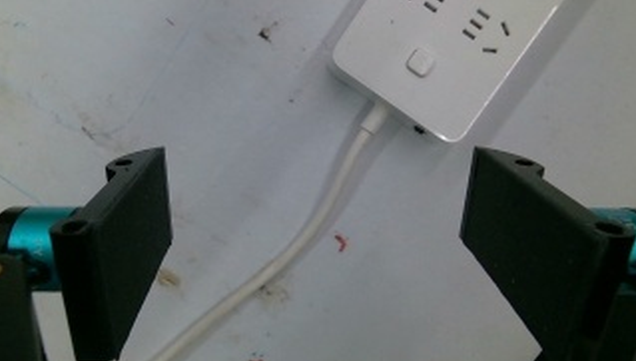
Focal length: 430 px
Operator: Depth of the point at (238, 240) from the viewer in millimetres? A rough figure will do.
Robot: 269
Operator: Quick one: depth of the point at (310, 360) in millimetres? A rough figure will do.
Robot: 279
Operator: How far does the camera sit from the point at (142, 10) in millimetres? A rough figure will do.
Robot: 252
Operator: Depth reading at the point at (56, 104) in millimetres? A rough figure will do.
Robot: 253
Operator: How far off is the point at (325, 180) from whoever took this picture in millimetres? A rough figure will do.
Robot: 268
